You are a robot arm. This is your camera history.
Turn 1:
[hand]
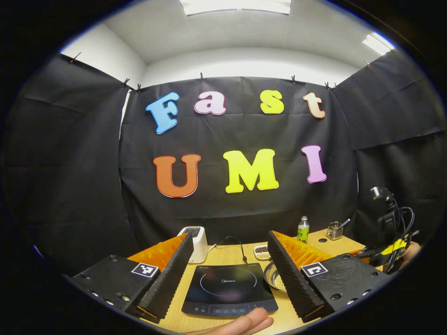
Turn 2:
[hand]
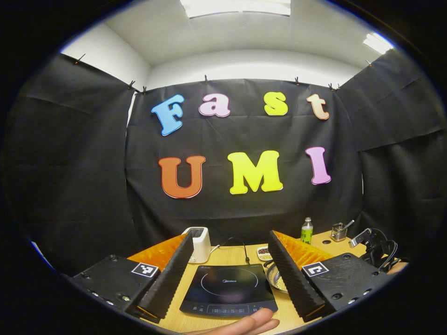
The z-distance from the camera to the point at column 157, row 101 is 39 inches.
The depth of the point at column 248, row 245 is 29 inches.
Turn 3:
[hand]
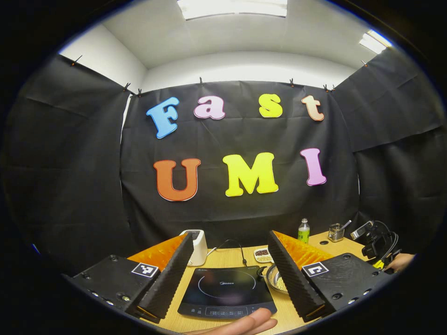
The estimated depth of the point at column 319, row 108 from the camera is 39 inches.
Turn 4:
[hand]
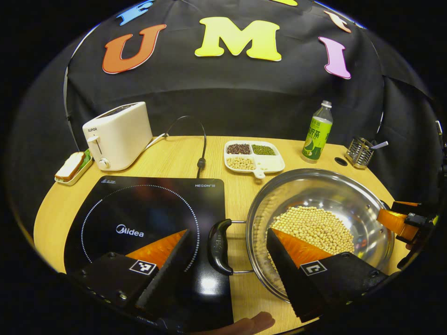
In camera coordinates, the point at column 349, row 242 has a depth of 6 inches.
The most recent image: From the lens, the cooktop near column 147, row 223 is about 7 inches away.
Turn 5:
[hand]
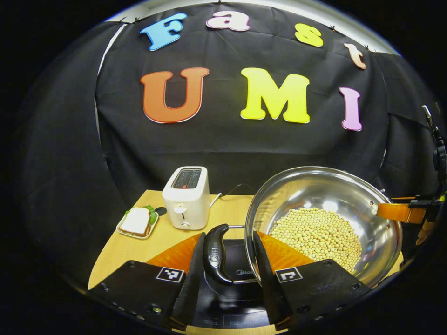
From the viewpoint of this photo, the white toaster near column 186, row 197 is 15 inches away.
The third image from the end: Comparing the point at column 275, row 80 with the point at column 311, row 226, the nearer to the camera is the point at column 311, row 226.
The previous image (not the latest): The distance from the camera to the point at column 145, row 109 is 16 inches.
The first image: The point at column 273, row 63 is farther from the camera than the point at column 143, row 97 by 6 inches.
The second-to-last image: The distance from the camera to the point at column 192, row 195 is 9 inches.
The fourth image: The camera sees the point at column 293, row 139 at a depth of 23 inches.
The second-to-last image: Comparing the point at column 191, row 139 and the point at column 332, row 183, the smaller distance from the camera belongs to the point at column 332, row 183.
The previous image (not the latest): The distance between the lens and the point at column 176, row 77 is 18 inches.
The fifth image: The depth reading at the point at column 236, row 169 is 28 inches.
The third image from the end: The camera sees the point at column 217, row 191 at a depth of 36 inches.
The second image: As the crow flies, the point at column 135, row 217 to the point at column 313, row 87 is 73 inches.
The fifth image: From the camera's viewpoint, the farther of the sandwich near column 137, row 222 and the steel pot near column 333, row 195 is the sandwich.
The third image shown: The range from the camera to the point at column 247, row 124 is 38 inches.
